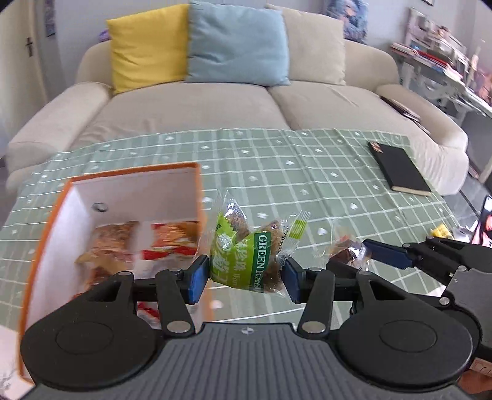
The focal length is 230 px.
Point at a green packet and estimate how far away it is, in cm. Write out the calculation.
Pixel: (246, 263)
Edges: (213, 240), (291, 253)
Size in pixels = √((291 - 213)² + (253 - 240)²) = 79 px
Physical size ≈ 4.6 cm
Distance = focal length · physical size / size in pixels = 230 · 4.6 / 79 = 13.4 cm
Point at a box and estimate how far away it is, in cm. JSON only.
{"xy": [156, 193], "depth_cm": 32.4}
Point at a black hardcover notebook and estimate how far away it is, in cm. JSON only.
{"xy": [402, 174], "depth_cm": 49.1}
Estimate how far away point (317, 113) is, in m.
0.698
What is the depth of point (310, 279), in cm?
10.1
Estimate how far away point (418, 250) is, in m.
0.151
